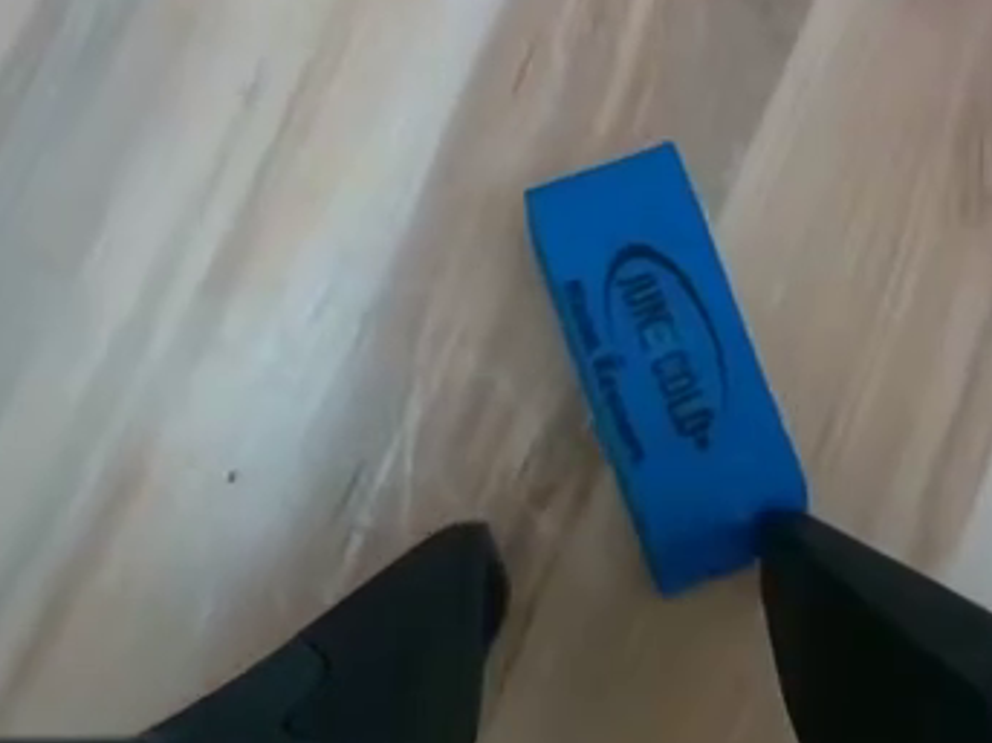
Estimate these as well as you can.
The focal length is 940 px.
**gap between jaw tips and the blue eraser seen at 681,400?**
0.020 m in a straight line.

